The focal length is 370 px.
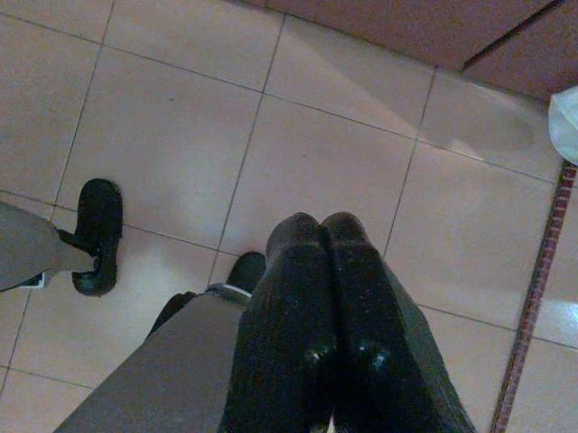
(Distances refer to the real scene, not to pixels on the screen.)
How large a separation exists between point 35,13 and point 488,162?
84.9cm

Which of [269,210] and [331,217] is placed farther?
[269,210]

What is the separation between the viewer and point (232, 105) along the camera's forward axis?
2.137ft

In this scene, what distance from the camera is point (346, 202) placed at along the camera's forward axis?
671mm

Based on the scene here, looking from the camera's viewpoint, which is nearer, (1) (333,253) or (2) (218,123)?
(1) (333,253)

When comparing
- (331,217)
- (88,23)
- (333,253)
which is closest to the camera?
(333,253)

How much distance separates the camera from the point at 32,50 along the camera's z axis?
24.65 inches

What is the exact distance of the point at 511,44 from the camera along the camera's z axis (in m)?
0.52

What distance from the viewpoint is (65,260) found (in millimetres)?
507

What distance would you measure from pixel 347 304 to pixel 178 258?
0.63m

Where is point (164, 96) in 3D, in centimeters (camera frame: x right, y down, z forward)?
(-22.1, -20.4, 64.5)

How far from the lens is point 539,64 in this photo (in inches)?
21.74

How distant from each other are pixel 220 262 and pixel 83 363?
0.995ft

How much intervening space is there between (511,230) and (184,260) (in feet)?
2.01

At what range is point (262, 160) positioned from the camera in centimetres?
65.9

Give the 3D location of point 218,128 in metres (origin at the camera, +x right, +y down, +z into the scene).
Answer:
(-0.127, -0.149, 0.652)

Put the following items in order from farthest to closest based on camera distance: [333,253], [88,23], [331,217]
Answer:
[88,23] > [331,217] > [333,253]

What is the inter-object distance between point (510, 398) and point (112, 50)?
972mm

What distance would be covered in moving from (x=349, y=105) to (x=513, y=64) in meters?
0.26

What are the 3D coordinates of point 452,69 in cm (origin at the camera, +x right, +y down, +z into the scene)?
(29.3, -25.3, 64.7)

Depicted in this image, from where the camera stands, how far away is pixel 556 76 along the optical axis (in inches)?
22.33

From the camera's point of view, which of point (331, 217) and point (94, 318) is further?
point (94, 318)

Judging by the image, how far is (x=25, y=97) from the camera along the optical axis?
629 mm
